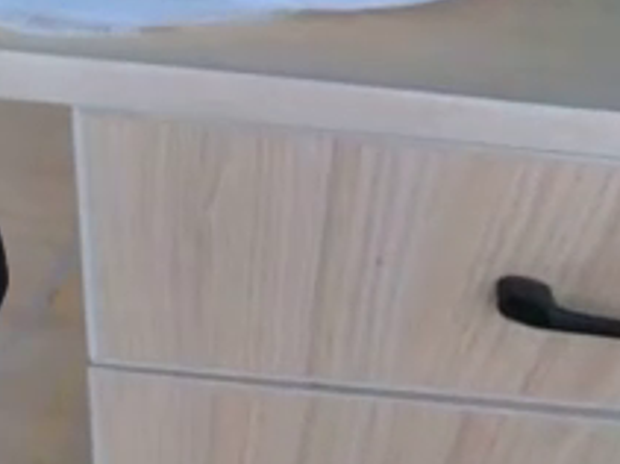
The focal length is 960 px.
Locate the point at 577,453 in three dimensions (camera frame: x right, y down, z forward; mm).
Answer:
(119, 99, 424)

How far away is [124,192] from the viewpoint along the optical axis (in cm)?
33.5

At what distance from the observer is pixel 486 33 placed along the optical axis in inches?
13.51

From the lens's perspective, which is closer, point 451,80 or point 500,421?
point 451,80

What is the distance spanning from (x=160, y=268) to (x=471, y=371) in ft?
0.43

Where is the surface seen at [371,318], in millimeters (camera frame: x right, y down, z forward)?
(24, 34, 373)

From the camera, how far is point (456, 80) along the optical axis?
1.033 feet

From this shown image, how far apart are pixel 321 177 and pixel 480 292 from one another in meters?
0.08

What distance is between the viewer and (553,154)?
31.8cm

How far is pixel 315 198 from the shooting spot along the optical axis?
0.33m

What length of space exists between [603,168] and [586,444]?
0.499 ft

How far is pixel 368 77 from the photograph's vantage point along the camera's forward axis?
12.20 inches

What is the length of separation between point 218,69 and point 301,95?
0.03 meters

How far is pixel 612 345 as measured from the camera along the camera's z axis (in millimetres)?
376

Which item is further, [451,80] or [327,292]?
[327,292]

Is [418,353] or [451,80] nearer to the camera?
[451,80]

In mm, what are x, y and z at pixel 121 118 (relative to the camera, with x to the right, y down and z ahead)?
(-60, -36, 314)

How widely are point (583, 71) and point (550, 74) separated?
13 mm

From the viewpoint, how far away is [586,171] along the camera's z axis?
0.32m

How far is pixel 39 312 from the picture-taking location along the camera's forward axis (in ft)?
3.47

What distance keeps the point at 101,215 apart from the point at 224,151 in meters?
0.06
